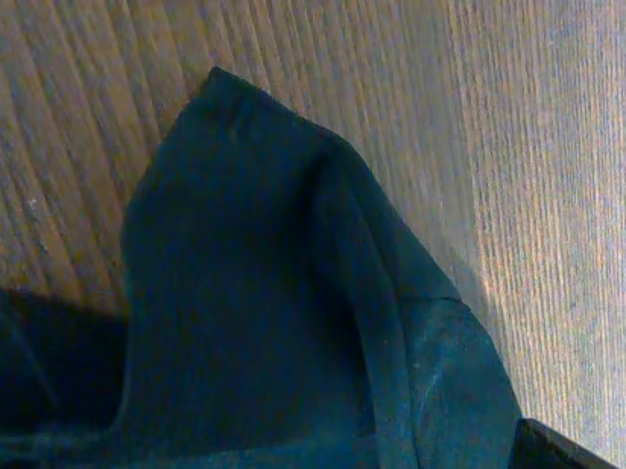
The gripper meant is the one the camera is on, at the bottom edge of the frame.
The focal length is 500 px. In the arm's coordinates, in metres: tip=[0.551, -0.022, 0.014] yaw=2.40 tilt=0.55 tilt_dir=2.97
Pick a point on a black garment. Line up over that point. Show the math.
Black garment: at (292, 415)
Going straight down, the gripper lands at: (264, 411)
Error right in the picture ≈ 0.007 m
Error up in the picture ≈ -0.002 m
Picture right, in the arm's axes = (cos(yaw), sin(yaw)) = (cos(2.40), sin(2.40)) = (-0.737, 0.675)
Picture up, in the arm's axes = (-sin(yaw), cos(yaw)) = (-0.675, -0.737)
Move = error right × picture right + error up × picture up = 0.007 × (-0.737, 0.675) + (-0.002) × (-0.675, -0.737) = (-0.004, 0.006) m
Goal = tip + move = (0.551, -0.022) + (-0.004, 0.006) = (0.547, -0.016) m
Length of the move = √((-0.004)² + 0.006²) = 0.007 m
Lined up already (within 0.02 m)? 0.007 < 0.02, so yes
